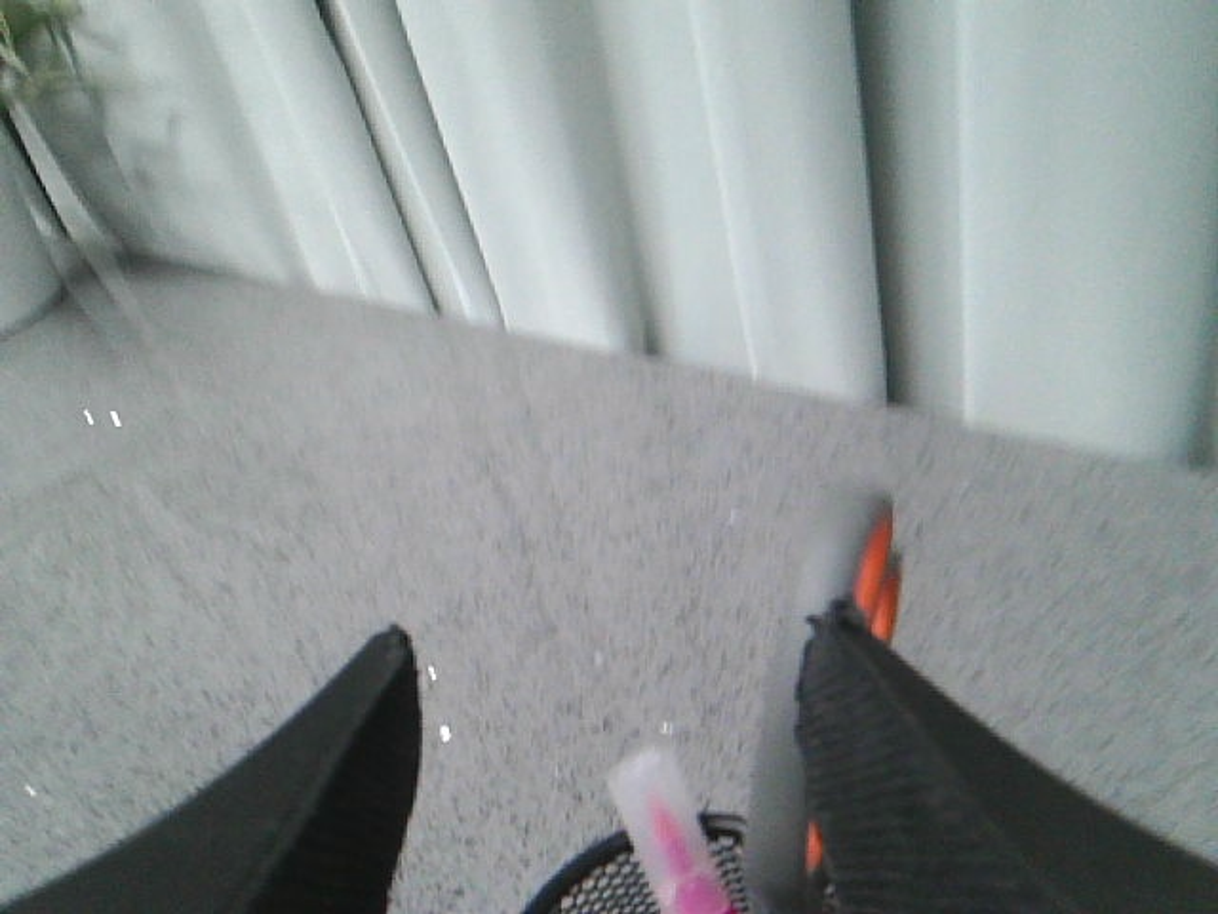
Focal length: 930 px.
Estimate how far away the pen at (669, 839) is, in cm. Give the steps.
True size ≈ 1.6 cm
Edges: (634, 854), (701, 826)
Apparent size = √((701 - 634)² + (854 - 826)²) = 73 px
Depth = focal length · true size / apparent size = 930 · 1.6 / 73 = 20.4 cm
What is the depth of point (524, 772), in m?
0.349
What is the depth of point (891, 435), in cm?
46.7
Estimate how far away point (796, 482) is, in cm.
45.3
